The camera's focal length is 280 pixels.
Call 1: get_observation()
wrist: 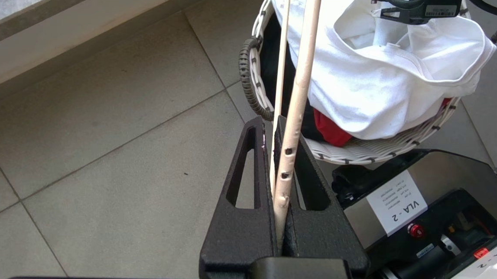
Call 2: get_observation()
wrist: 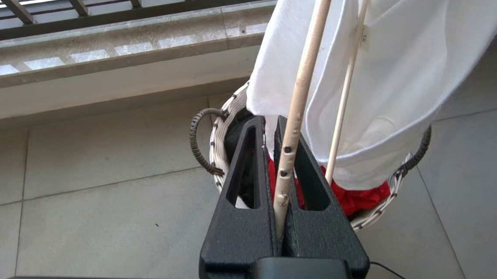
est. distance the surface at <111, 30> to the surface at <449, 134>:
1100 millimetres
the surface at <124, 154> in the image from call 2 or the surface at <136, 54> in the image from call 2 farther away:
the surface at <124, 154> in the image from call 2
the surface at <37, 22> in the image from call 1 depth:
502 millimetres
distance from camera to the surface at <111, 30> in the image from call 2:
731 millimetres
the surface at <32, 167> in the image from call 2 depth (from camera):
910 millimetres
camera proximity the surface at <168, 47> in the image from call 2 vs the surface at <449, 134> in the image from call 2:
the surface at <168, 47> in the image from call 2
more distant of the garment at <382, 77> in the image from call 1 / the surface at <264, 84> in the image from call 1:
the surface at <264, 84> in the image from call 1
